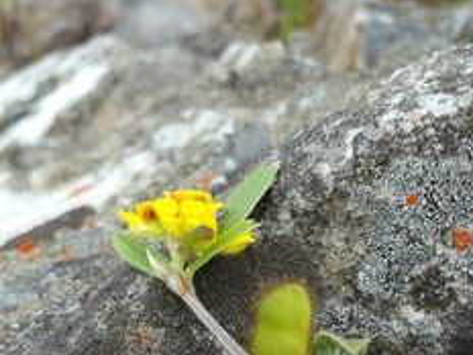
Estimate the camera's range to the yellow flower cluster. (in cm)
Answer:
33 cm
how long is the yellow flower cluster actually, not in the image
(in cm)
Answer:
3 cm
